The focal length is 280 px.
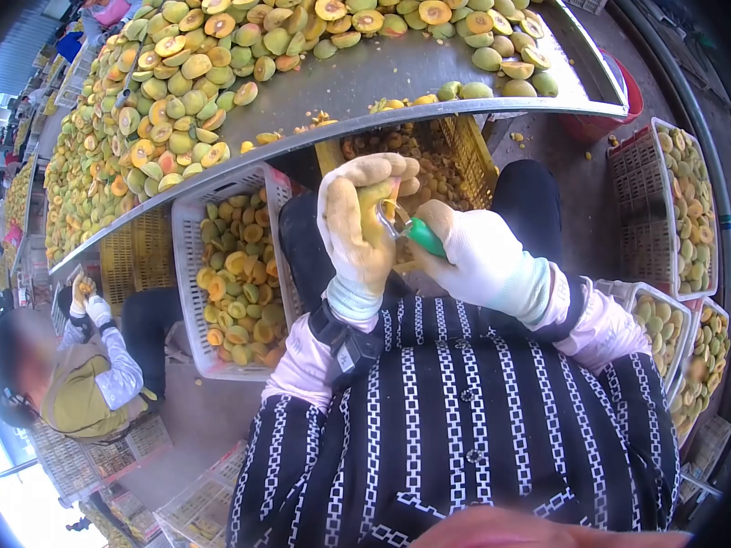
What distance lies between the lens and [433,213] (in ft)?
0.682

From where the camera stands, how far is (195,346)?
0.687 meters

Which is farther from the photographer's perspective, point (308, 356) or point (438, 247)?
point (308, 356)

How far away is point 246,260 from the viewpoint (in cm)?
68.7

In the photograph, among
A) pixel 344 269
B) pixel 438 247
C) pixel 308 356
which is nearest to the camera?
pixel 438 247

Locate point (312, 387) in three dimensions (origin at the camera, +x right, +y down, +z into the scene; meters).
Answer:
(-0.058, 0.126, 0.288)

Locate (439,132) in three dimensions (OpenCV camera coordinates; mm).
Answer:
(240, -450, 793)

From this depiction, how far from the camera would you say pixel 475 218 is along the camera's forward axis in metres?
0.213

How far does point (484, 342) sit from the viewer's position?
262mm

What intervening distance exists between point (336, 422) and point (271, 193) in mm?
517

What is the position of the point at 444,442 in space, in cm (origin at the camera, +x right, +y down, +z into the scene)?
(6.1, 12.7, 17.9)

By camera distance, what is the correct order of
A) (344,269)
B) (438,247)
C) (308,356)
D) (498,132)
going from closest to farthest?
(438,247) < (344,269) < (308,356) < (498,132)

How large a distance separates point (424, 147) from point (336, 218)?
0.715 m

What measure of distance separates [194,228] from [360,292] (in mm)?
743

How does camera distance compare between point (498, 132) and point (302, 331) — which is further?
point (498, 132)

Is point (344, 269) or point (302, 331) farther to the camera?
point (302, 331)

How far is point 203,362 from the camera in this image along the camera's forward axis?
27.59 inches

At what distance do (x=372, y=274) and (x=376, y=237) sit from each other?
39 millimetres

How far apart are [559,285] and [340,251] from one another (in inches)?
7.53

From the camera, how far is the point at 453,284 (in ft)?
0.730

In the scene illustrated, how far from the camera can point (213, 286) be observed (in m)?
0.688

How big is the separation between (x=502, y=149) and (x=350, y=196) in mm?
798

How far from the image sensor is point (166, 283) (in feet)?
3.097
